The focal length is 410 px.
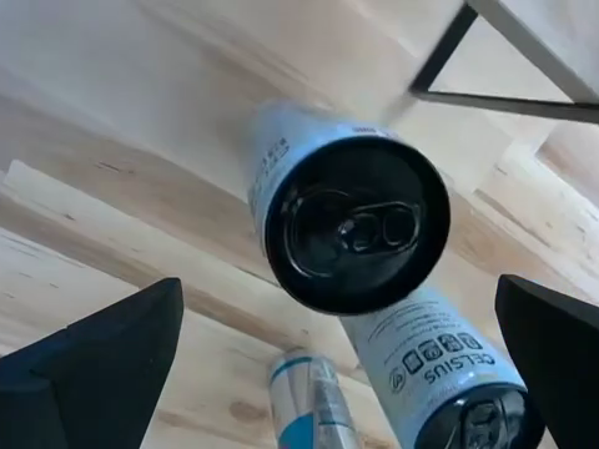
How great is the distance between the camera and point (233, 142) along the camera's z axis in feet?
0.828

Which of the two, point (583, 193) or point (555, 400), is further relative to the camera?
point (583, 193)

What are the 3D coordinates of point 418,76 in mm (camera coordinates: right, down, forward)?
(76, -94, 258)

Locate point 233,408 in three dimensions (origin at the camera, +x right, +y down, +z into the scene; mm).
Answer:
(-53, 149, 324)

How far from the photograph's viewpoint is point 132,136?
24.1 centimetres

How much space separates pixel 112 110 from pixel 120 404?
20.1 centimetres

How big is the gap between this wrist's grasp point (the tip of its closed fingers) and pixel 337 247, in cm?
1.6

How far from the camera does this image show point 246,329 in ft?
0.987

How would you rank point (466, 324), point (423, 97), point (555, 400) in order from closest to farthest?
point (555, 400), point (466, 324), point (423, 97)

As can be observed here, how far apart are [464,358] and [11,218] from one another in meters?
0.261

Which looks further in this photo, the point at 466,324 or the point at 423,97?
the point at 423,97

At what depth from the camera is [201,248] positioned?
0.895 feet

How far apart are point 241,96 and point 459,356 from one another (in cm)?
18.3

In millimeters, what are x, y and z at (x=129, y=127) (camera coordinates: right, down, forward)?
(-101, -57, 239)

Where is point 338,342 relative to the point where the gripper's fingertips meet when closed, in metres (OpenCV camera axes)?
(0.021, 0.074, 0.210)

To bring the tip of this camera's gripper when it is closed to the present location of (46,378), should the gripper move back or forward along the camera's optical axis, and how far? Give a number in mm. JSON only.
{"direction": "back", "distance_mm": 51}

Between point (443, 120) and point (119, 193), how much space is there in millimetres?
216

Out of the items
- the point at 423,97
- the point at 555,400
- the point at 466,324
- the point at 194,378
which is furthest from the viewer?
the point at 194,378

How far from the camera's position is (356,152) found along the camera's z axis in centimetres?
11.1

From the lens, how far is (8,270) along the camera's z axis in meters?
0.255

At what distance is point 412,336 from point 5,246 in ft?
0.806

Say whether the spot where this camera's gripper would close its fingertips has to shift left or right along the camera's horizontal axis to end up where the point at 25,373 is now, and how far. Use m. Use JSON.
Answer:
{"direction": "left", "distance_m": 0.051}

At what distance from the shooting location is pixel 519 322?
0.308ft

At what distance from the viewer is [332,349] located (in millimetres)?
321

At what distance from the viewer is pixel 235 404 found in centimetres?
32.3

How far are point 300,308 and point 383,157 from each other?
0.208 meters

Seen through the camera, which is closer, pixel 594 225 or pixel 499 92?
pixel 499 92
